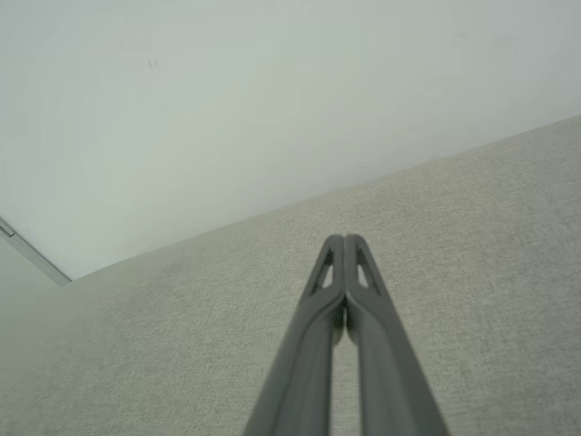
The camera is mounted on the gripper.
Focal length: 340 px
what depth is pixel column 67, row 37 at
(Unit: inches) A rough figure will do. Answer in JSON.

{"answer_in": 25}

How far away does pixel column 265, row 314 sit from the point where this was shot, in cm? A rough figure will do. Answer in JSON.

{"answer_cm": 30}

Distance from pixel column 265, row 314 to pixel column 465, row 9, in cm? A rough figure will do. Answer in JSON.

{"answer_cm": 50}

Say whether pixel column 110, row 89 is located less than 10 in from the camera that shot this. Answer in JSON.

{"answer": false}

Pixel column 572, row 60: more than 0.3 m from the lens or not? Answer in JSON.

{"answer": true}

